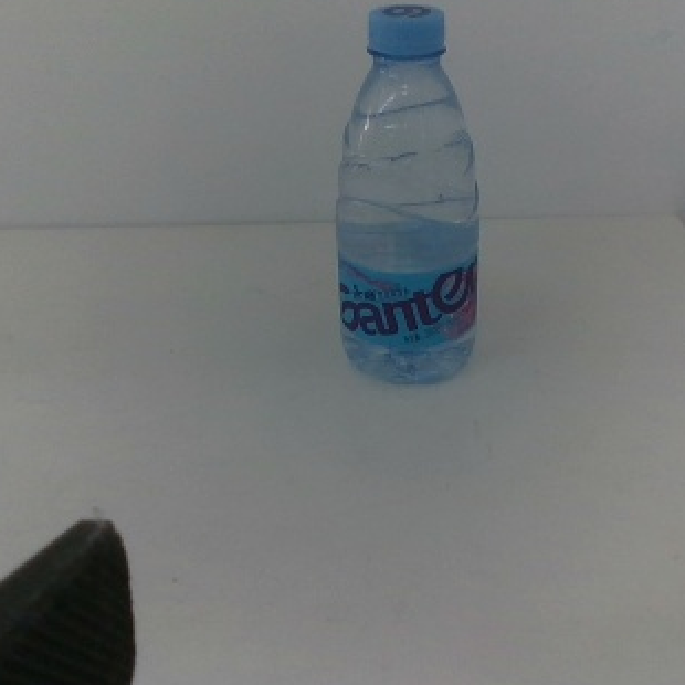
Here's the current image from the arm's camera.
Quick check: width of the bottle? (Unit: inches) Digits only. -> 2.4
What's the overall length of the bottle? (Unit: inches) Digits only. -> 6.4
